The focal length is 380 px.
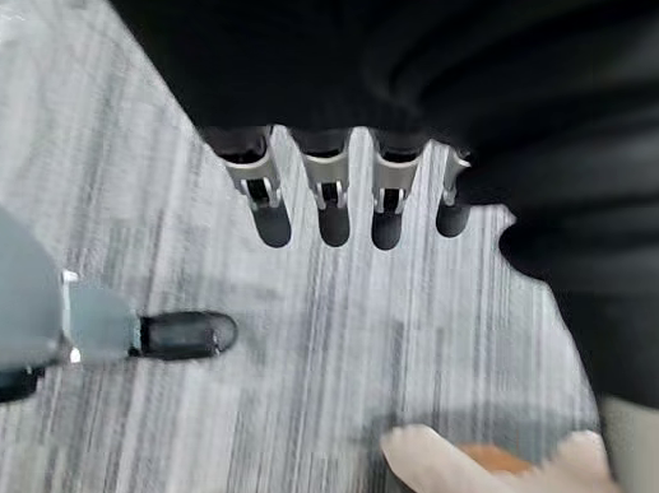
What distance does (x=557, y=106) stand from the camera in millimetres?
55

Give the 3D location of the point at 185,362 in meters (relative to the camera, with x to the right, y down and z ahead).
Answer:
(-0.215, 0.175, 0.584)

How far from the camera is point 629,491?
7.2 cm

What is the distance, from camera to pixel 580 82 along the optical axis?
5.1 cm

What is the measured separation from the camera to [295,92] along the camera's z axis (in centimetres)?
8.1

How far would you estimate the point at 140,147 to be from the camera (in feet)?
2.160

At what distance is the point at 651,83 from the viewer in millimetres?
48

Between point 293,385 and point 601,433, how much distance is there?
0.544 m

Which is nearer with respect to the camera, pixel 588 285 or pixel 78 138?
pixel 588 285

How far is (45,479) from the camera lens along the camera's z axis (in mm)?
555

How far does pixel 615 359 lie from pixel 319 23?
0.079m

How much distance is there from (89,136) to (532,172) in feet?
2.454

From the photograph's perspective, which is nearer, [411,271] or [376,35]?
[376,35]

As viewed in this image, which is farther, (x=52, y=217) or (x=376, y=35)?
(x=52, y=217)

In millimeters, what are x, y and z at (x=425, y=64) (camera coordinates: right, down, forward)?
(15, -28, 62)

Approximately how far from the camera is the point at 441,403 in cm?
57.0

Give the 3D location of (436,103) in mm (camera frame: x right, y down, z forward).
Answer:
(18, -24, 65)

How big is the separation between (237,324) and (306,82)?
55.7cm

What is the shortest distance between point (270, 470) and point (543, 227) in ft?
1.990

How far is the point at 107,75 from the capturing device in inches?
27.25
